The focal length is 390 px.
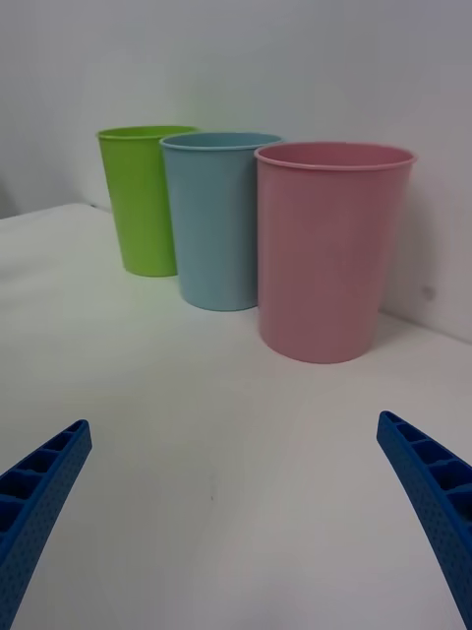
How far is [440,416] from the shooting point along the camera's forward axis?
1.262ft

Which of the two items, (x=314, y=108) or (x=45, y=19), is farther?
(x=45, y=19)

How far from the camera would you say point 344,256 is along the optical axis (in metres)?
0.387

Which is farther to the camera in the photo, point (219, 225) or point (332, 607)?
point (219, 225)

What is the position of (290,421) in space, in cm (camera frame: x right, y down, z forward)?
(5.8, 10.3, 38.3)

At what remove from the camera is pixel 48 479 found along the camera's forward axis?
106mm

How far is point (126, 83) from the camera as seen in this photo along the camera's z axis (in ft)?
2.450

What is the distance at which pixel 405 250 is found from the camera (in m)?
0.501

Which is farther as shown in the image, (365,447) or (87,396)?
(87,396)

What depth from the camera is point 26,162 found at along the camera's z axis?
1254 mm

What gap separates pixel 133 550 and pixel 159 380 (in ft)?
0.615

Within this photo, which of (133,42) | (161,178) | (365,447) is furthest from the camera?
(133,42)

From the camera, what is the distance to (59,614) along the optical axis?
0.246 m

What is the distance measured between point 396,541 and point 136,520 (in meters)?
0.197

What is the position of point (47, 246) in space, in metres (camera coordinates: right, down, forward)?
(-0.383, -0.148, 0.799)

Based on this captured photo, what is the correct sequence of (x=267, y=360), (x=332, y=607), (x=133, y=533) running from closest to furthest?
1. (x=332, y=607)
2. (x=133, y=533)
3. (x=267, y=360)

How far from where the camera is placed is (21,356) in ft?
1.572

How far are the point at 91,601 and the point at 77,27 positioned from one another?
974 millimetres

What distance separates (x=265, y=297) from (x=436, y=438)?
0.755ft

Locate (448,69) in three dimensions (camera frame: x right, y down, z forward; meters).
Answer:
(0.223, -0.255, 0.392)

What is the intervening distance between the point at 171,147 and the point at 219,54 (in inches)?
8.97

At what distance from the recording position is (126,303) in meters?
0.589

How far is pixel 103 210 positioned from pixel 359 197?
0.819 m
